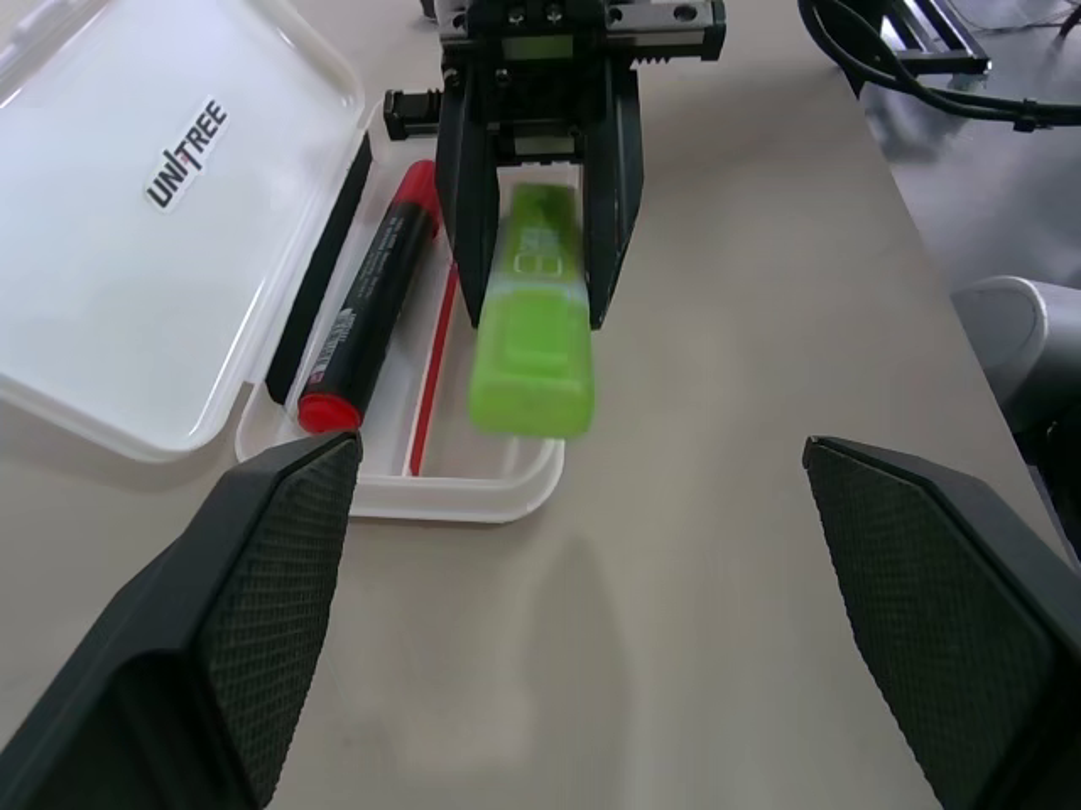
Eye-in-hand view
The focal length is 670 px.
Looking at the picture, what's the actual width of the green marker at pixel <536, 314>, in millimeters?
I'd estimate 25 mm.
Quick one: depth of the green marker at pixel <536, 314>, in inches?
I'd estimate 6.1 in.
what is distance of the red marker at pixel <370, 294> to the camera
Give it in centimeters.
About 21.1 cm from the camera.
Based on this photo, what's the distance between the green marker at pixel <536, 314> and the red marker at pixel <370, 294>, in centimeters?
Straight line: 7.8 cm.
